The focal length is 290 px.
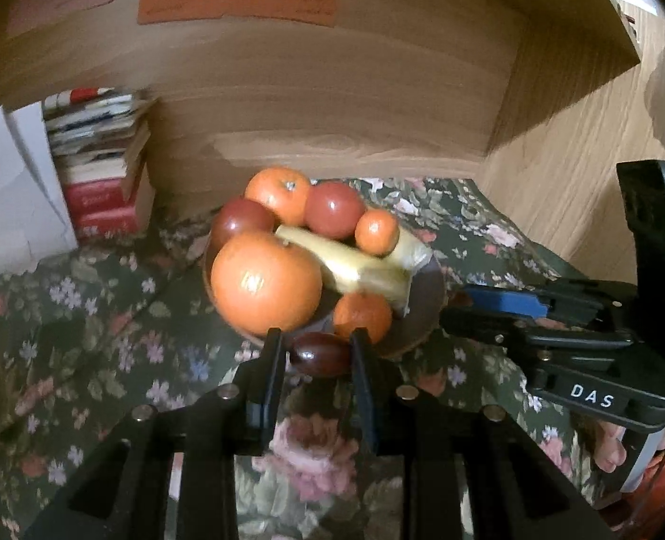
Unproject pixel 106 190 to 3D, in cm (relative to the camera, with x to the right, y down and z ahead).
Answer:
(-18.1, -6.3, 17.5)

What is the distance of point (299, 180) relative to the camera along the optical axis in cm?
23.9

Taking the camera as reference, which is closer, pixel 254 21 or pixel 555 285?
pixel 555 285

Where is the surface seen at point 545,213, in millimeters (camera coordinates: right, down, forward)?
(324, -82, 349)

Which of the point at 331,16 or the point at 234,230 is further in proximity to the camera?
the point at 331,16

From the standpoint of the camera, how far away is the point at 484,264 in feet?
0.96

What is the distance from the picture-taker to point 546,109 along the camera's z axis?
29.5cm

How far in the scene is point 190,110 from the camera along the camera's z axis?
0.25 m

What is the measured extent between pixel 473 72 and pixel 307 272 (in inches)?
15.64

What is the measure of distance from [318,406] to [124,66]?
345mm

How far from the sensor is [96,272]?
162 millimetres

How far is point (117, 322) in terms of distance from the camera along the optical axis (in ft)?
0.53

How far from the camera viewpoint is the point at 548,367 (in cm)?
8.6

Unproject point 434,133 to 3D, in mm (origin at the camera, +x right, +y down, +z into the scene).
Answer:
(154, -201, 379)

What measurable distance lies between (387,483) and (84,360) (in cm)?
20.3

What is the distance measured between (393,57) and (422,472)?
38.2 cm

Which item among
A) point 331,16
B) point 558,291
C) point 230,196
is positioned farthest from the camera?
point 230,196

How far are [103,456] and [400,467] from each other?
0.15 meters

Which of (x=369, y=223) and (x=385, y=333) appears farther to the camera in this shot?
(x=369, y=223)

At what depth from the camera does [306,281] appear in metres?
0.16

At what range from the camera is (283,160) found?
0.33 m

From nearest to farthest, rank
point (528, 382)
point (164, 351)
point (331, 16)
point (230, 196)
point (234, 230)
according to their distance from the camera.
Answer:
1. point (528, 382)
2. point (164, 351)
3. point (234, 230)
4. point (331, 16)
5. point (230, 196)

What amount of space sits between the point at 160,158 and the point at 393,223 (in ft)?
0.85
